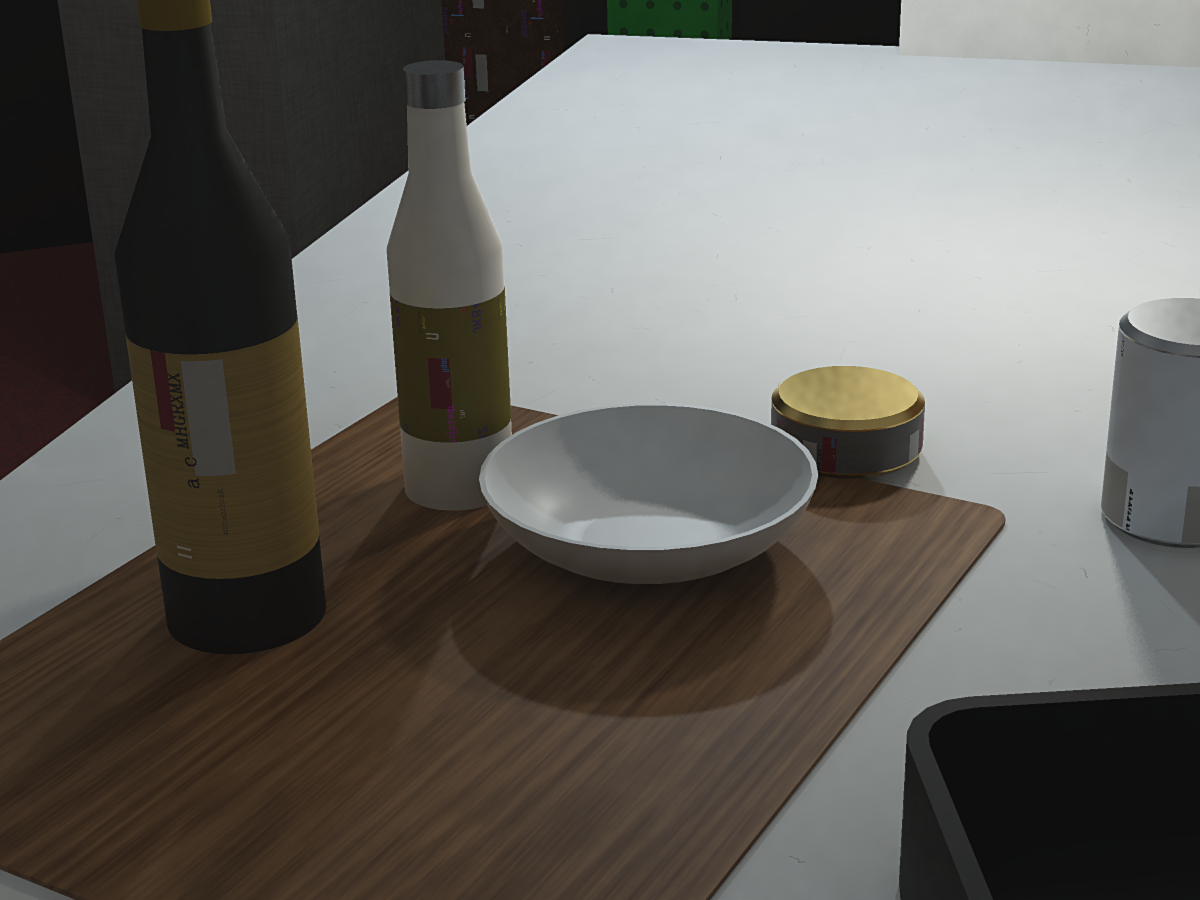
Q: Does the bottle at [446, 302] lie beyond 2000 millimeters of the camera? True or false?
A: false
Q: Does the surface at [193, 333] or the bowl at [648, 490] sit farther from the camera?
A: bowl at [648, 490]
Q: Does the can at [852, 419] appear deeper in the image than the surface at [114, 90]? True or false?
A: false
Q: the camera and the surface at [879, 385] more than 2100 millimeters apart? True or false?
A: false
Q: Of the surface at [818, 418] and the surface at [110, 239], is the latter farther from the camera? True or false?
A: true
